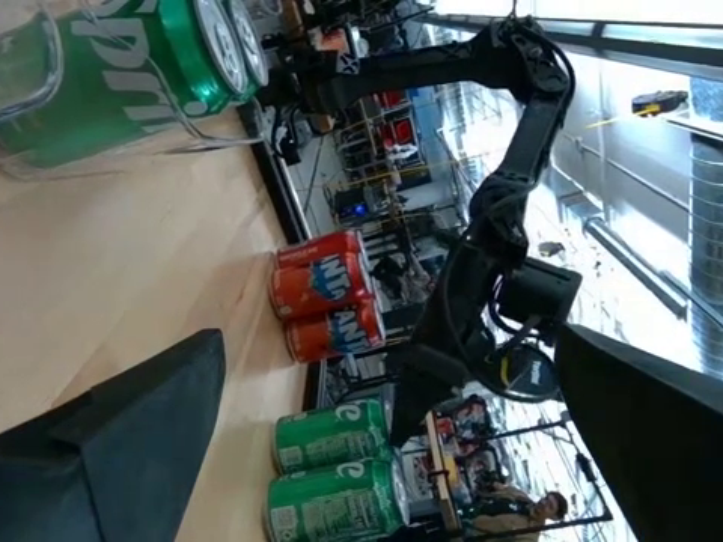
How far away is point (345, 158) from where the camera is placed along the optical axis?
4.44 m

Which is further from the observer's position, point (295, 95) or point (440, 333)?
point (295, 95)

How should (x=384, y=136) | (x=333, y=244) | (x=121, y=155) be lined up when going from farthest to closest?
(x=384, y=136) → (x=333, y=244) → (x=121, y=155)

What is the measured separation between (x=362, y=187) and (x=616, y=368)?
14.554 feet

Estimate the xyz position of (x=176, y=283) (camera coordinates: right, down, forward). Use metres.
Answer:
(-0.151, 0.010, 0.395)

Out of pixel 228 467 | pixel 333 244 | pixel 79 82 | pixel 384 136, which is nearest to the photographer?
pixel 79 82

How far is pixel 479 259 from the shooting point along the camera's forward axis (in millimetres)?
500

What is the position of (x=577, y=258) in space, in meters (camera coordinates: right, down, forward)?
(2.067, -0.122, 4.809)

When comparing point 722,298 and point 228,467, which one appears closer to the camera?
point 228,467

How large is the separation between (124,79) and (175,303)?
0.20 metres

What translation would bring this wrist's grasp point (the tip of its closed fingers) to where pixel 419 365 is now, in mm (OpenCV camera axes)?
(46, 63, 323)

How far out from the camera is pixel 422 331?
19.57 inches

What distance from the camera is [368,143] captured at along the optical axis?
14.471 feet

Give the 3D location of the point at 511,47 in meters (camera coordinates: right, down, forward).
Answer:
(0.184, -0.276, 0.614)

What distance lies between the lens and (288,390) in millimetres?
618

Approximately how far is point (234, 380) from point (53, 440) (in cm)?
42.3

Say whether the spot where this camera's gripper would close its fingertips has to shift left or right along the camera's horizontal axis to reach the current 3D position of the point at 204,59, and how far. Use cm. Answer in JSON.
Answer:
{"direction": "left", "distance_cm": 8.0}

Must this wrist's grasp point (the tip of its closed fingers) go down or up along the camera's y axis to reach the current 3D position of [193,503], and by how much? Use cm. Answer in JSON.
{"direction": "down", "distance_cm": 14.9}

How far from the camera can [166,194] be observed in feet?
1.35

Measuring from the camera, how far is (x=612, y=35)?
345.3 cm

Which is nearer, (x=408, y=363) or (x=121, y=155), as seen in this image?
(x=121, y=155)

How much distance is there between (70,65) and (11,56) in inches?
1.27

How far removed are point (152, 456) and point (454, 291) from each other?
444mm

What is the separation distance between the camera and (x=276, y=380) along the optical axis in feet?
1.91

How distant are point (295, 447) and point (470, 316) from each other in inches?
8.83

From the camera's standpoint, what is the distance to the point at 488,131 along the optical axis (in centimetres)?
452.3

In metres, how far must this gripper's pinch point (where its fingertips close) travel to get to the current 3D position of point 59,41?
0.23
